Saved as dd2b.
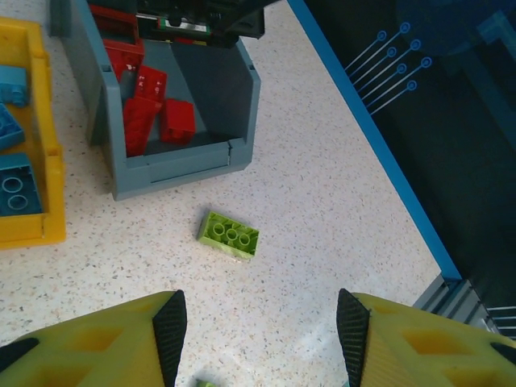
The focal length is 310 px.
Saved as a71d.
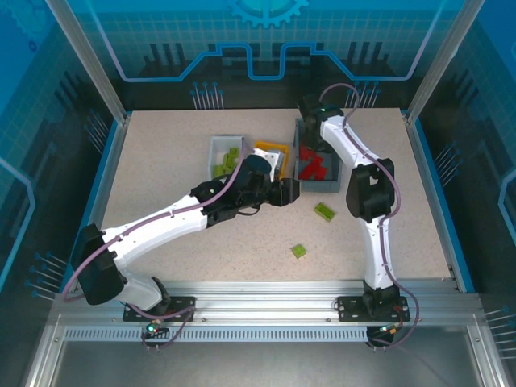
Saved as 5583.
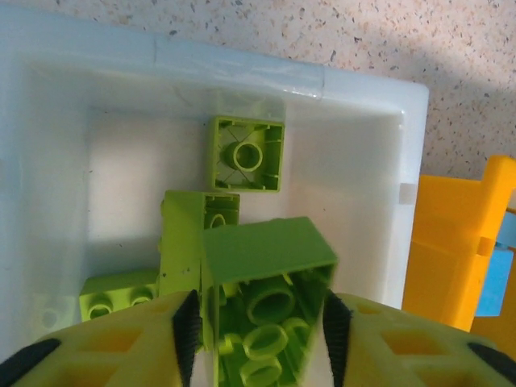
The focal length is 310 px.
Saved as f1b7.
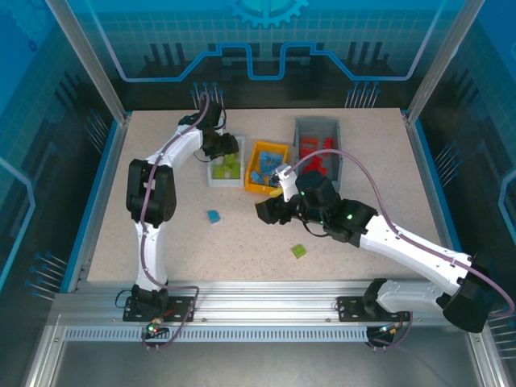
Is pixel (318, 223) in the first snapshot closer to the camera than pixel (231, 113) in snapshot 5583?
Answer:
No
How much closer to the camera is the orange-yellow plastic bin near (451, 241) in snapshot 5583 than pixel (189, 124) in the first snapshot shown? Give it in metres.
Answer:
0.231 meters
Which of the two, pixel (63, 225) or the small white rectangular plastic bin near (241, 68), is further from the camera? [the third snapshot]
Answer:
Pixel (63, 225)
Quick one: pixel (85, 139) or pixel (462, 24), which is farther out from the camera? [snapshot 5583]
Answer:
Pixel (462, 24)
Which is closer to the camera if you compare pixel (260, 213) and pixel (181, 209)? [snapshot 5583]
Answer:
Pixel (181, 209)
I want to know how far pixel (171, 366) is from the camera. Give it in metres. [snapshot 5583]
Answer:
~0.071 meters
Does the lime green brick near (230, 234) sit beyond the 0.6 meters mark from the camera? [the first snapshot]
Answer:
No
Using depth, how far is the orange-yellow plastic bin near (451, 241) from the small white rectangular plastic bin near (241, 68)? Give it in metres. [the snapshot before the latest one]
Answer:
~0.106 meters
